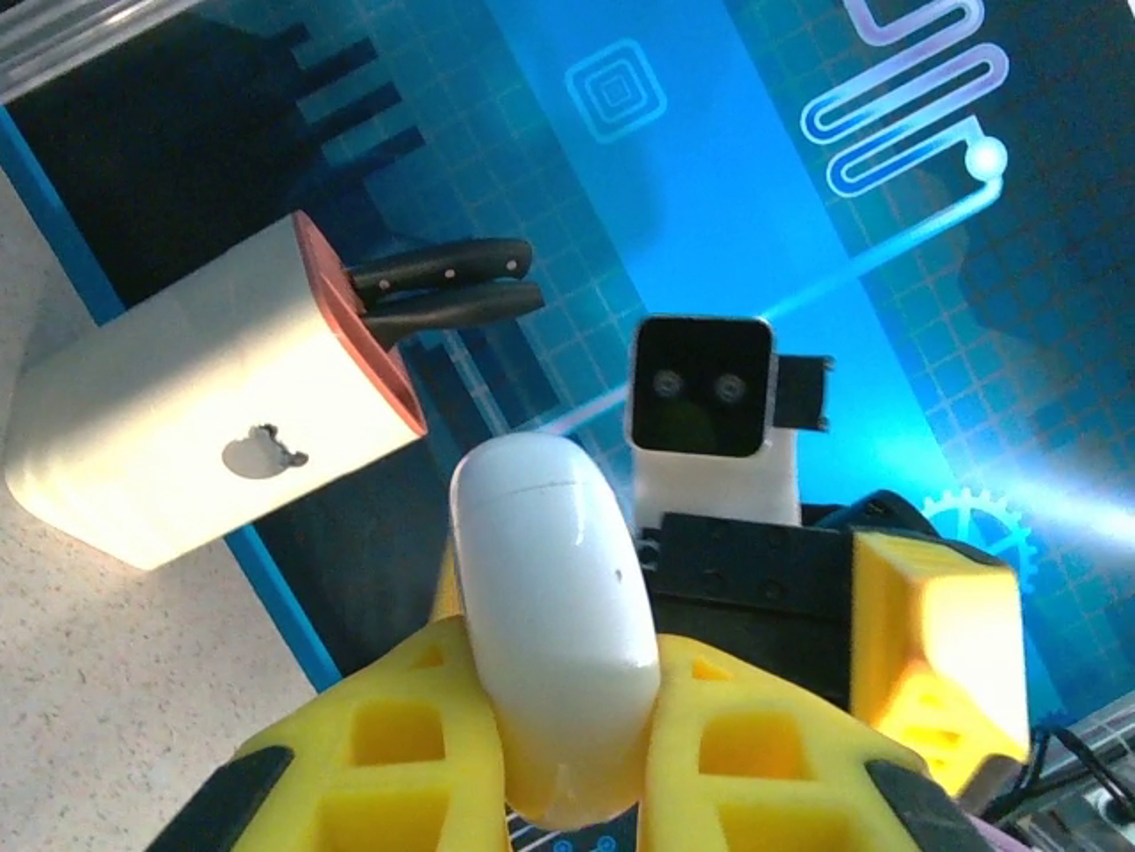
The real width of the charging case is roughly 0.8 inches.
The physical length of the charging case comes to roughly 1.7 inches.
